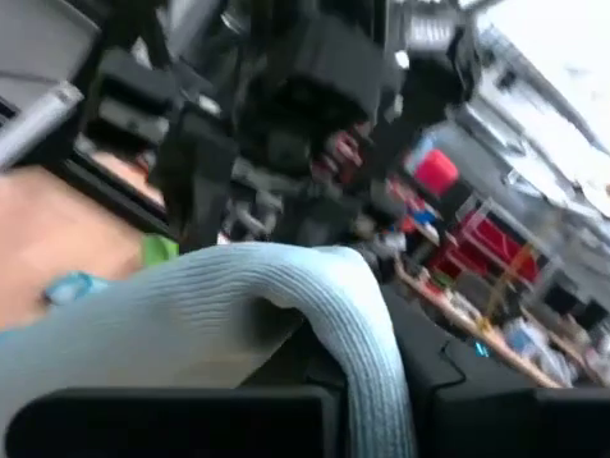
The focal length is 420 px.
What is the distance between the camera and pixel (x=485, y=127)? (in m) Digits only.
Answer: 4.41
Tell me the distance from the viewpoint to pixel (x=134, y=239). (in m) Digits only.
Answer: 0.52
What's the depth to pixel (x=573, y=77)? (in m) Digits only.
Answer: 3.70
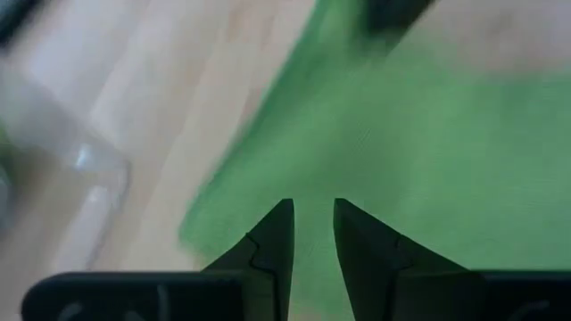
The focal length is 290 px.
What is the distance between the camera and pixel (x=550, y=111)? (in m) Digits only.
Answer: 0.16
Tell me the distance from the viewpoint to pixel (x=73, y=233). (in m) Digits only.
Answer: 0.20
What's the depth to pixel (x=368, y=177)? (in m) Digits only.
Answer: 0.16
